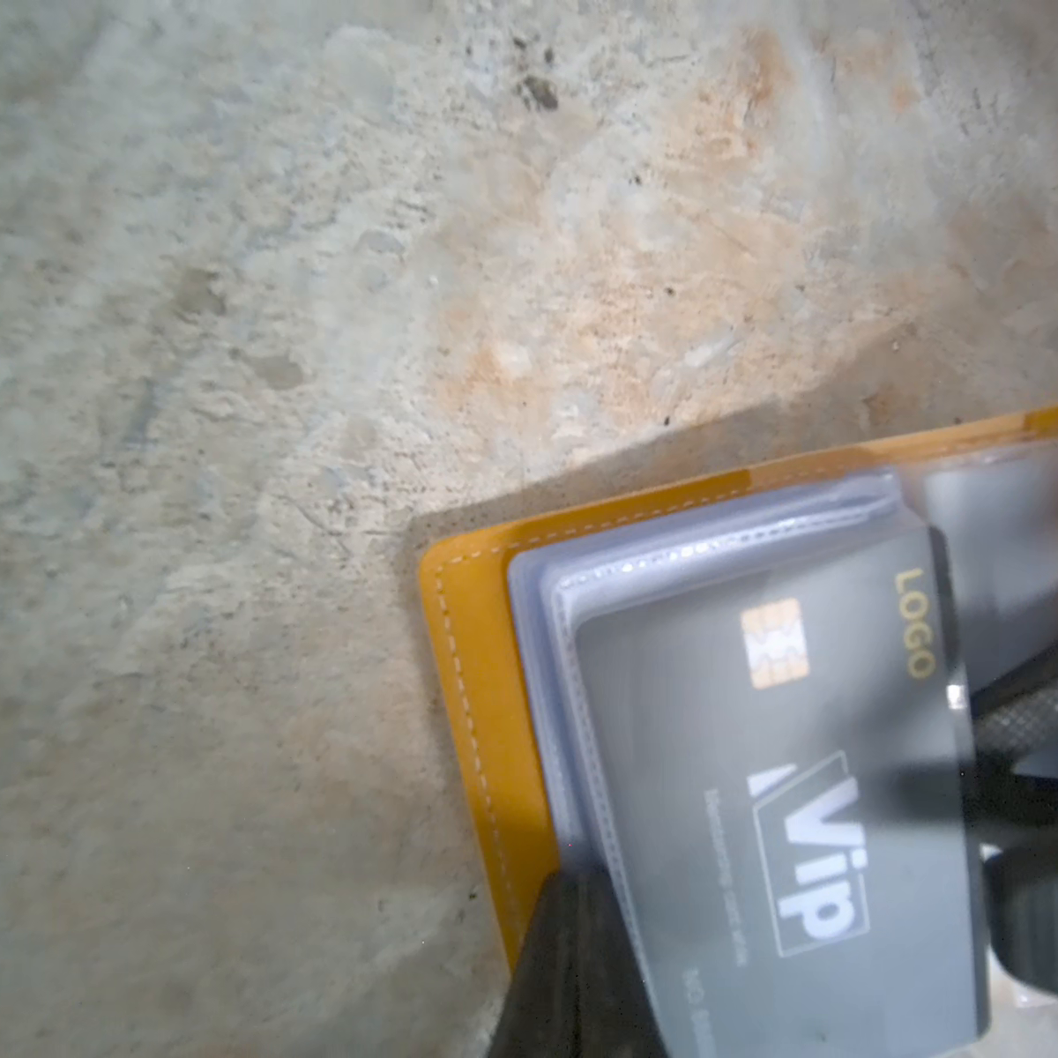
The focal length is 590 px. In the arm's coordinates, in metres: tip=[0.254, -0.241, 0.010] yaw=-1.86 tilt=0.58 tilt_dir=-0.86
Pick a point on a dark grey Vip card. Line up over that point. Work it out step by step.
Dark grey Vip card: at (777, 740)
Spot straight below the gripper: (554, 885)
Gap right in the picture ≈ 0.024 m
Gap up in the picture ≈ 0.027 m
Picture right, in the arm's axes = (cos(yaw), sin(yaw)) = (cos(-1.86), sin(-1.86)) = (-0.285, -0.958)
Picture up, in the arm's axes = (-sin(yaw), cos(yaw)) = (0.958, -0.285)
Move = gap right × picture right + gap up × picture up = 0.024 × (-0.285, -0.958) + 0.027 × (0.958, -0.285) = (0.019, -0.031) m
Target = tip + move = (0.254, -0.241) + (0.019, -0.031) = (0.273, -0.272) m
Distance to move = √(0.019² + (-0.031)²) = 0.036 m
Lined up before the move (within 0.02 m)? 0.036 ≥ 0.02, so no
